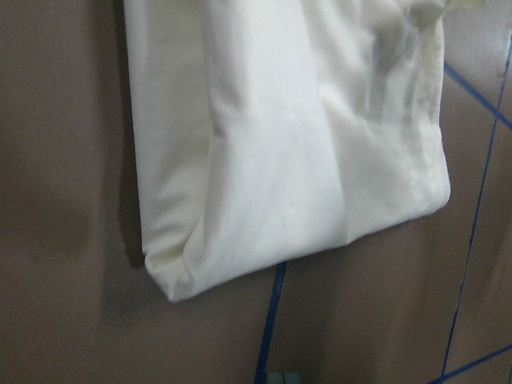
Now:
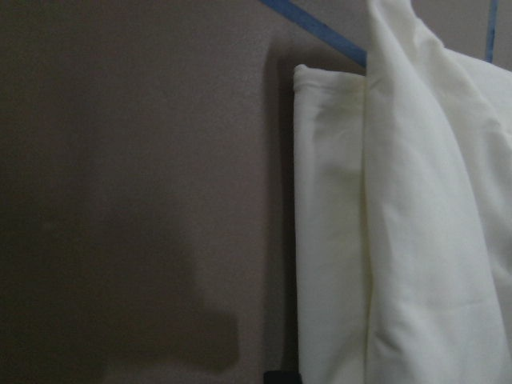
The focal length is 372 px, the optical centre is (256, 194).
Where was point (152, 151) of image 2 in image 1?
out of view
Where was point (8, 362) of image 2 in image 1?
out of view
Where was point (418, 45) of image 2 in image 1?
out of view
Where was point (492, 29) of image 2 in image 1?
out of view
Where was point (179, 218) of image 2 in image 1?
out of view
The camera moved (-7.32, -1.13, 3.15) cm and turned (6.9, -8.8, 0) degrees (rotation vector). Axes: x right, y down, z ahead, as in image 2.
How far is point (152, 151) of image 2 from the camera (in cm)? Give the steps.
In image 1: out of view, so can't triangulate
Estimated depth ~ 15.3 cm
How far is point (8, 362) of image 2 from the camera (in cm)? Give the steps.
In image 1: out of view, so can't triangulate
Estimated depth ~ 12.6 cm
